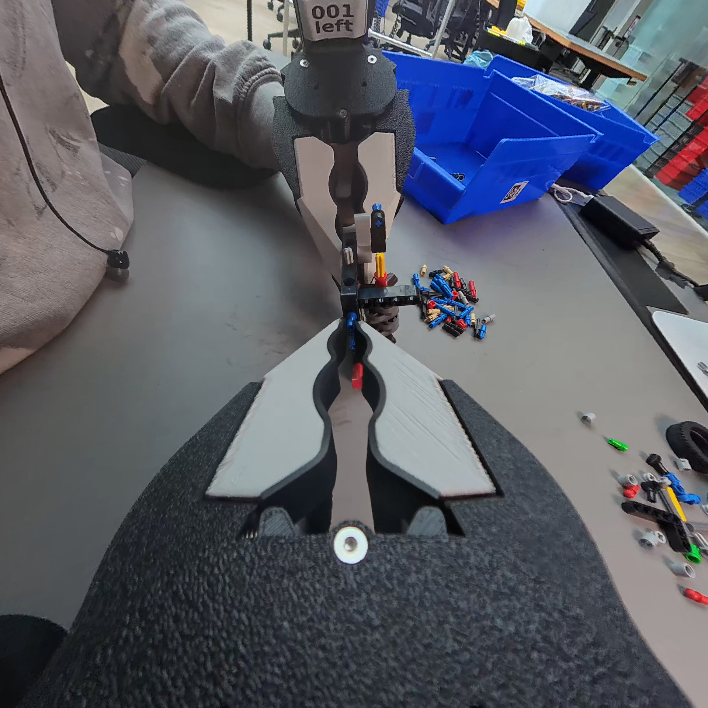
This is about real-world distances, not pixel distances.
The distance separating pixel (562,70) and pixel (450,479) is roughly 252.6 in.
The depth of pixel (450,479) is 2.6 in.
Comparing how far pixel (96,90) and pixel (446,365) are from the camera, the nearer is pixel (446,365).
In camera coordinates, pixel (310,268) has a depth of 10.6 in.
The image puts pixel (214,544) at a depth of 2.2 in.
